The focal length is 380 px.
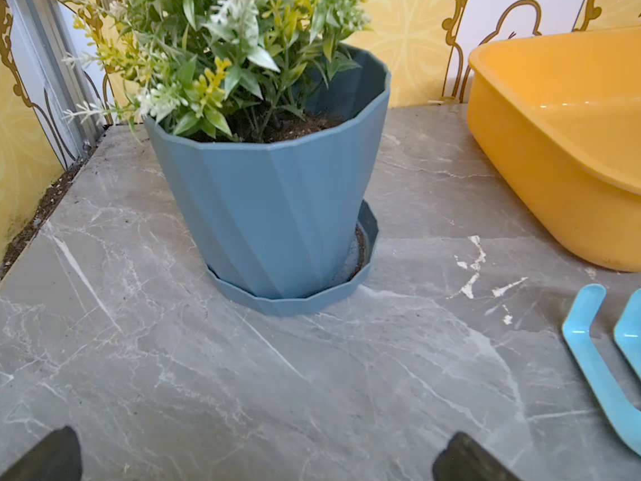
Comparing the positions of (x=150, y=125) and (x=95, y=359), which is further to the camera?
(x=95, y=359)

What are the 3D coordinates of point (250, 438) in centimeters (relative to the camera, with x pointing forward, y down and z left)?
(19.5, 9.8, 3.8)

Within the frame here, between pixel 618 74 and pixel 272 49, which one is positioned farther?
pixel 618 74

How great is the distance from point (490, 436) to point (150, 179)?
1.091ft

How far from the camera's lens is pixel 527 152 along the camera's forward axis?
30.6 cm

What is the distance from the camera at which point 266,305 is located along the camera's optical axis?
0.239 metres

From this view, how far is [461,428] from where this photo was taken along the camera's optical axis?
0.208m

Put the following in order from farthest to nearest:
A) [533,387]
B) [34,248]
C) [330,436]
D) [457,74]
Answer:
[457,74] > [34,248] > [533,387] > [330,436]

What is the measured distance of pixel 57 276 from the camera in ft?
0.861

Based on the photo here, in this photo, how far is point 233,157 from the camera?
15.9 cm

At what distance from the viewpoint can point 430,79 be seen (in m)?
0.493

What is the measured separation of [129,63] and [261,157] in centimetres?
8.3

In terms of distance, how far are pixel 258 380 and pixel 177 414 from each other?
4.9cm

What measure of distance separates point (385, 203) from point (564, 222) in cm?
12.0

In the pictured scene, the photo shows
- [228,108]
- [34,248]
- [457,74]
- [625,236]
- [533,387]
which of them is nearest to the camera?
[228,108]

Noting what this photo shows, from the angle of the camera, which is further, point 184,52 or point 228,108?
point 228,108

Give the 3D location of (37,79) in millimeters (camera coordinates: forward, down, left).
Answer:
(377, -173, 324)

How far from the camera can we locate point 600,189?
25.0 cm

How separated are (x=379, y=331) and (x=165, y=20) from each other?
0.655 ft

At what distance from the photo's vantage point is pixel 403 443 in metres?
0.200

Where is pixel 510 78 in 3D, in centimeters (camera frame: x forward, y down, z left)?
(40.5, -14.7, -17.8)

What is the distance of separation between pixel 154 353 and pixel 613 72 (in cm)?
47.5

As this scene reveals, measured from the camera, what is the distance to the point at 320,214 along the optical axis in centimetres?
19.7
